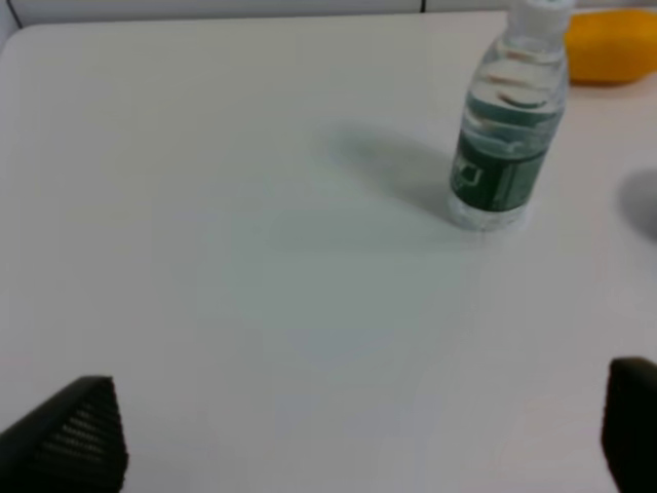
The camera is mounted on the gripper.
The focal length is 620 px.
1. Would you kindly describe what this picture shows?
A clear plastic bottle with a green label stands on a white surface, with a yellow-orange object partly visible behind it and dark gripper fingers at the lower corners.
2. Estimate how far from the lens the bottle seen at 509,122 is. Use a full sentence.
The bottle seen at 509,122 lies at roughly 36.2 centimetres from the camera.
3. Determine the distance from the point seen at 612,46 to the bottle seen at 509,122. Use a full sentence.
Between the point seen at 612,46 and the bottle seen at 509,122, the distance is 21.1 centimetres.
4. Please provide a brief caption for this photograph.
Plastic bottle on a white table
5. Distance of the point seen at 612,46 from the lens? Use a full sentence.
Looking through the camera, the point seen at 612,46 is about 50.7 centimetres away.
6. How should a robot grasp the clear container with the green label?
Gently around its sides, keeping it upright
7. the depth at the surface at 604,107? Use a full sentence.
The depth of the surface at 604,107 is 52.7 centimetres.
